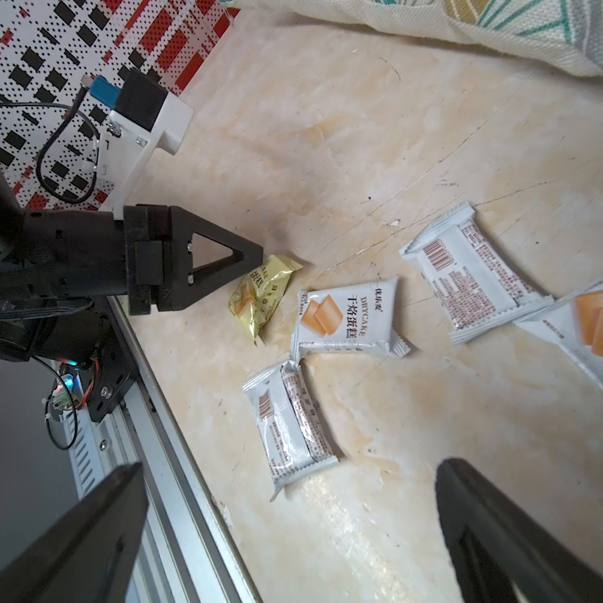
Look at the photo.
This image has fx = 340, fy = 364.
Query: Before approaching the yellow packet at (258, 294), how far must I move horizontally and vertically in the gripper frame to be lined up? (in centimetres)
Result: 2.7 centimetres left, then 4.6 centimetres down
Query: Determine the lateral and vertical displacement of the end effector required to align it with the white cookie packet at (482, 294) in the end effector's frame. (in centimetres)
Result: 11.4 centimetres right, then 0.0 centimetres up
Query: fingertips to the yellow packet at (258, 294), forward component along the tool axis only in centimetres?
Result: 20.9 centimetres
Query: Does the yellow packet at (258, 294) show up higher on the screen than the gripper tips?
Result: Yes
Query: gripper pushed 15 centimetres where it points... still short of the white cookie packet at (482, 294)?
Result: No
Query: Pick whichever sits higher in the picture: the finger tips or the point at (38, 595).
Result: The finger tips
